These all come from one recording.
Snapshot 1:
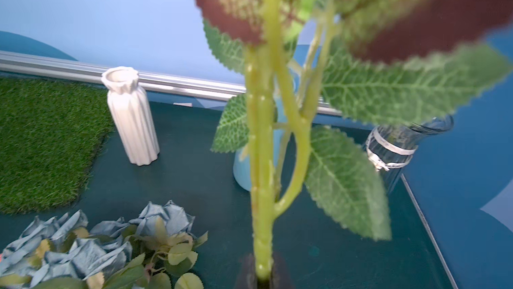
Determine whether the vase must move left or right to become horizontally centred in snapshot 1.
Right.
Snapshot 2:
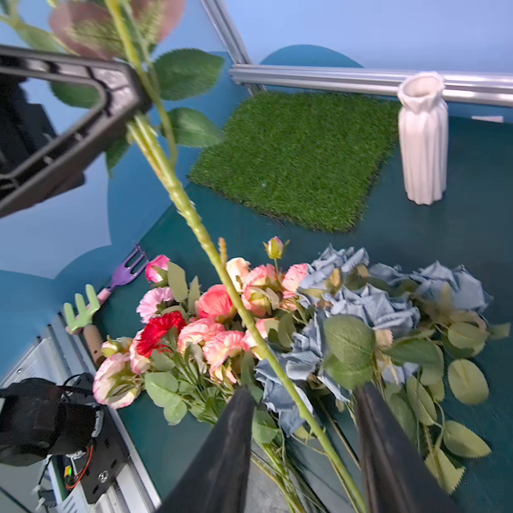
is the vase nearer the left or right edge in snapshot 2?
Right.
